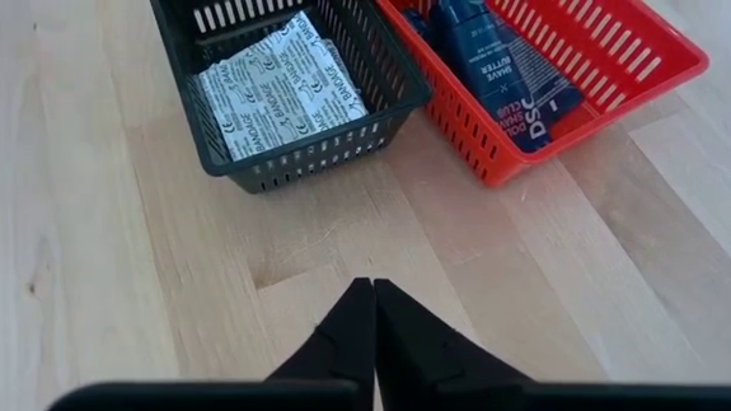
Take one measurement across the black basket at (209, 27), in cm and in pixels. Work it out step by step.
True size ≈ 11.0 cm
Edge pixels: (183, 103), (395, 37)
Apparent size = sqrt((395 - 183)^2 + (103 - 37)^2) = 222 px
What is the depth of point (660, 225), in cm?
22.1
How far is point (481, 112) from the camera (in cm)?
18.9
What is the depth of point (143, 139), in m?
0.253
